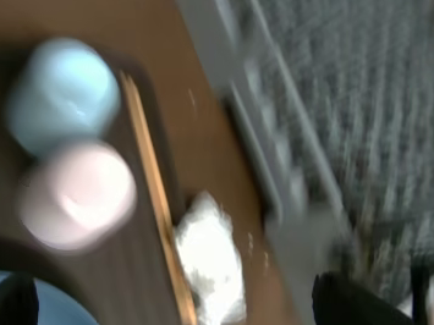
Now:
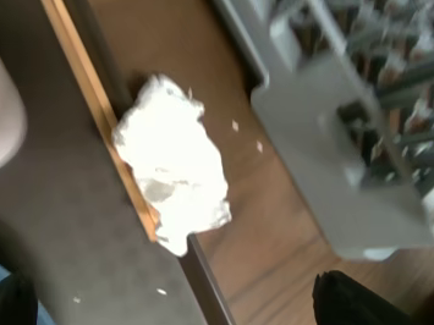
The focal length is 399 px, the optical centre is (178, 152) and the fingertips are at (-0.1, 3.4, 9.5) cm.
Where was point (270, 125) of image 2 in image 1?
[278, 248]
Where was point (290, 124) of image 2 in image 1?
[293, 250]
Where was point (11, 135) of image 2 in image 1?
[111, 227]
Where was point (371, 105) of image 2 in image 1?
[355, 249]
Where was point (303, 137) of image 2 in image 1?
[303, 262]
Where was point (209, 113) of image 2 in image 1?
[235, 228]
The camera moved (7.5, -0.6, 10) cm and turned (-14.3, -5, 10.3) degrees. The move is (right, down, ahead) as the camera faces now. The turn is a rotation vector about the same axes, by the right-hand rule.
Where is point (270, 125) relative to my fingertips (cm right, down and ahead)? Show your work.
Match in image 1: (278, 248)
Lens distortion: small
Corrected for the turn = (278, 248) rotated by (14.3, 5, -10.3) degrees = (320, 126)
Parallax in x = 320 − 270 = 50 px
Pixels from centre = 320 − 178 = 142 px
Depth = (focal length × move right − pixels from centre × move ahead) ÷ parallax = (399 × 7.5 − 142 × 10) ÷ 50 = (2992.5 − 1420) ÷ 50 = 1572.5 ÷ 50 = 31.4 cm
Right of the camera = (x − centre x) × depth ÷ focal length = (270 − 178) × 31.4 ÷ 399 = 7.2 cm
Down from the camera = (y − centre y) × depth ÷ focal length = (125 − 152) × 31.4 ÷ 399 = -2.1 cm
Offset = (right, down, depth) − fingertips = (7.2, -2.1, 31.4) − (-0.1, 3.4, 9.5) = (7.3, -5.5, 21.9) cm
Would the fingertips close on that exact spot? no
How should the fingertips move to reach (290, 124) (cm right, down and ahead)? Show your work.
Match in image 1: (293, 250)
Lens distortion: small
Corrected for the turn = (293, 250) rotated by (14.3, 5, -10.3) degrees = (336, 125)
Parallax in x = 336 − 290 = 46 px
Pixels from centre = 336 − 178 = 158 px
Depth = (focal length × move right − pixels from centre × move ahead) ÷ parallax = (399 × 7.5 − 158 × 10) ÷ 46 = (2992.5 − 1580) ÷ 46 = 1412.5 ÷ 46 = 30.7 cm
Right of the camera = (x − centre x) × depth ÷ focal length = (290 − 178) × 30.7 ÷ 399 = 8.6 cm
Down from the camera = (y − centre y) × depth ÷ focal length = (124 − 152) × 30.7 ÷ 399 = -2.2 cm
Offset = (right, down, depth) − fingertips = (8.6, -2.2, 30.7) − (-0.1, 3.4, 9.5) = (8.7, -5.6, 21.2) cm
Would the fingertips close on that exact spot? no
